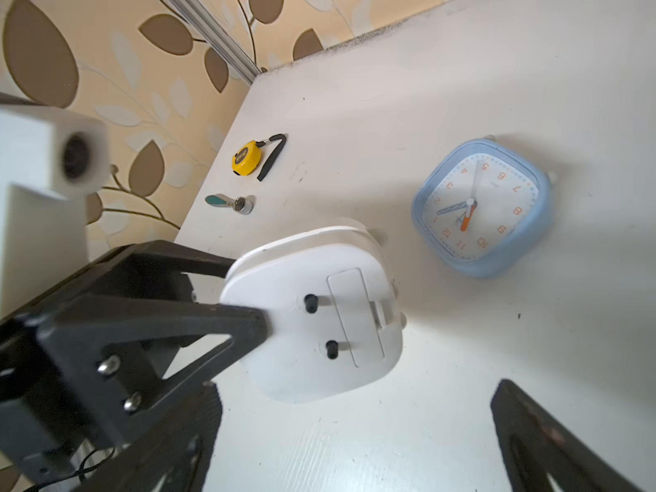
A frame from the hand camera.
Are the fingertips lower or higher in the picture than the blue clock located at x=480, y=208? The fingertips are lower in the picture.
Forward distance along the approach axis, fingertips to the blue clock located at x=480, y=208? 5.6 inches forward.
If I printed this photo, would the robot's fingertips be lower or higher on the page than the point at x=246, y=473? The robot's fingertips are higher in the photo.
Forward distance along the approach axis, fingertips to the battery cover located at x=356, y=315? 1.8 inches forward.
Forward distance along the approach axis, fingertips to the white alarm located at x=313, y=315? 1.8 inches forward.
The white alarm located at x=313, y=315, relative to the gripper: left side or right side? Pretty sure it's left.
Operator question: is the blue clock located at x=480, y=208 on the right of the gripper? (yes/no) Yes.
